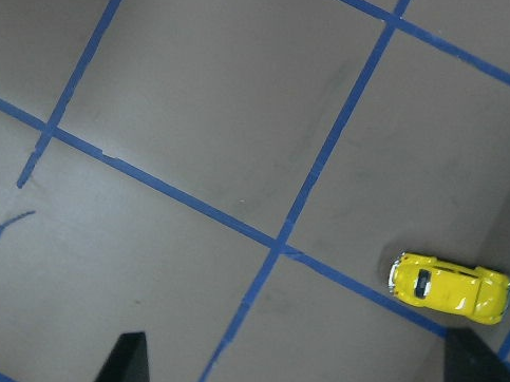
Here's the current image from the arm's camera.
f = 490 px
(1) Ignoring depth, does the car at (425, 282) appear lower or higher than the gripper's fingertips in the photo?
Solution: higher
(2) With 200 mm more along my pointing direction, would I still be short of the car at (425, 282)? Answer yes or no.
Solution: yes
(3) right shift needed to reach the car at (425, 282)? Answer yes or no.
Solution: yes
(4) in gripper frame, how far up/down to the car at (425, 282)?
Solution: down by 74 mm
